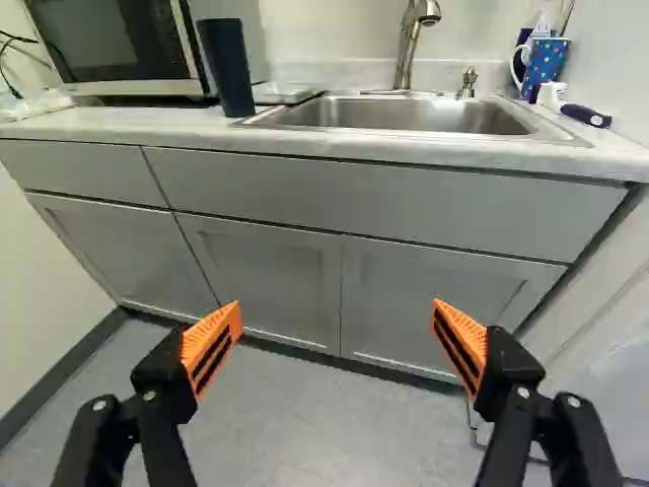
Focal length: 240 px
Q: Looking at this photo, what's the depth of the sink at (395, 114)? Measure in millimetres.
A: About 765 millimetres.
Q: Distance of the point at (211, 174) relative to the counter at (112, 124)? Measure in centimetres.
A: About 27.2 centimetres.
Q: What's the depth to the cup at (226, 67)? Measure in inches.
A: About 19.1 inches.
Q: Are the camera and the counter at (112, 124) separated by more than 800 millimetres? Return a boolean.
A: False
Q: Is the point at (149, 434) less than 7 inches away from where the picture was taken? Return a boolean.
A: True
